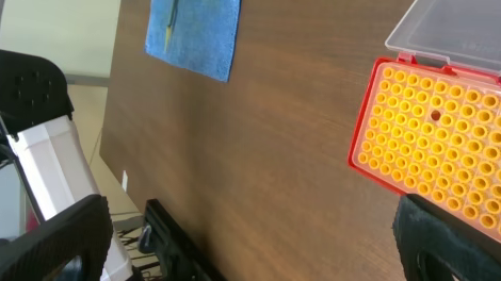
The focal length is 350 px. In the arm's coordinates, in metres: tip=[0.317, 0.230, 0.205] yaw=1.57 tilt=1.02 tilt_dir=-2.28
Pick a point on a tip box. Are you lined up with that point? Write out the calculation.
Tip box: pixel (478, 165)
Where the gripper would land, going straight down: (471, 167)
Error right in the image ≈ 0.002 m
Error up in the image ≈ 0.001 m
Image right, in the arm's axes = (cos(yaw), sin(yaw)) = (cos(1.57), sin(1.57)) = (0.001, 1.000)
Image up, in the arm's axes = (-sin(yaw), cos(yaw)) = (-1.000, 0.001)
Move = error right * image right + error up * image up = 0.002 * (0.001, 1.000) + 0.001 * (-1.000, 0.001) = (-0.001, 0.002) m
Goal = tip + move = (0.317, 0.230) + (-0.001, 0.002) = (0.316, 0.232) m
Length of the move = sqrt((-0.001)^2 + 0.002^2) = 0.002 m
Lined up (within 0.02 m)? 0.002 < 0.02, so yes
